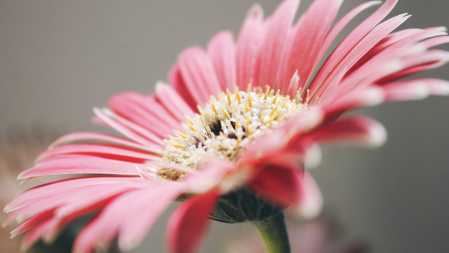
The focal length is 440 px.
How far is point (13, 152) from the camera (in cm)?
12.6
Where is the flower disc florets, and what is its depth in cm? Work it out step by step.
Pixel: (227, 126)
Edges: (163, 159), (299, 99)
Apparent span = sqrt((299 - 163)^2 + (159 - 99)^2) = 149 px
Physical span ≈ 3.3 cm
Distance from the camera = focal length * physical span / apparent span = 440 * 3.3 / 149 = 9.7 cm
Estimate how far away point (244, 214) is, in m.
0.07
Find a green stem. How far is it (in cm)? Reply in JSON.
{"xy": [274, 234], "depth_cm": 8.2}
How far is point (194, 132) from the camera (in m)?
0.10
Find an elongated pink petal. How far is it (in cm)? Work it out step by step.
Pixel: (62, 188)
Edges: (4, 207), (139, 178)
Apparent span = sqrt((139 - 4)^2 + (207 - 178)^2) = 138 px
Physical span ≈ 2.5 cm
Distance from the camera = focal length * physical span / apparent span = 440 * 2.5 / 138 = 8.0 cm
